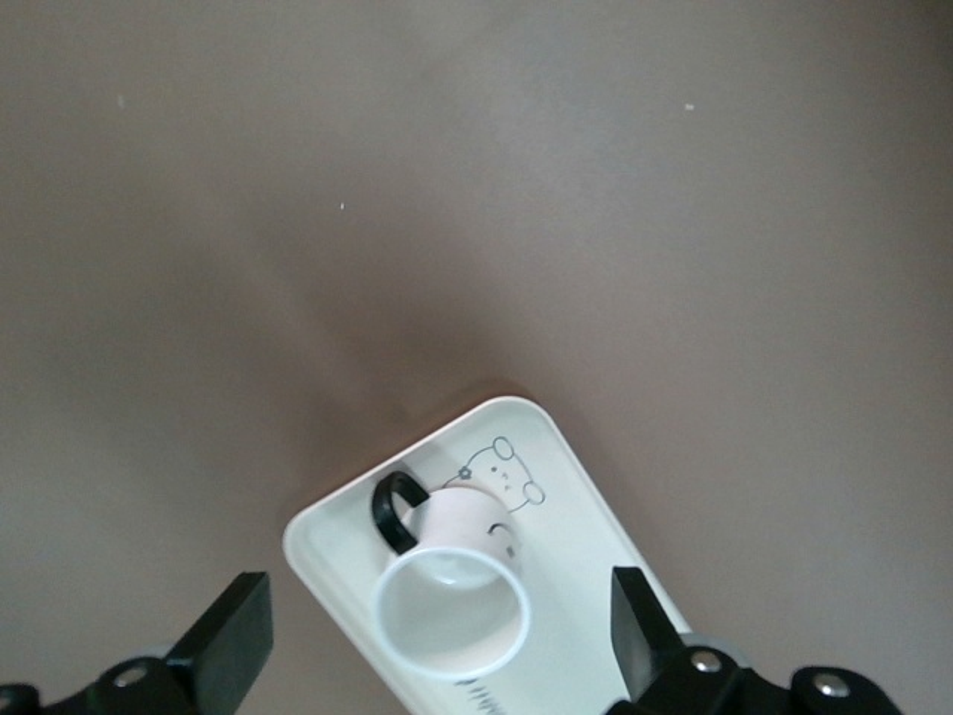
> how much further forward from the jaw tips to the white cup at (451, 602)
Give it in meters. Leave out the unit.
0.242
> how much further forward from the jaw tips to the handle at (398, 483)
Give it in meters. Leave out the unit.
0.216
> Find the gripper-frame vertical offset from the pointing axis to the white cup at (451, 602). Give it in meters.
0.132 down
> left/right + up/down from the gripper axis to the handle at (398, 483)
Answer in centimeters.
4.5 to the left, 3.6 down
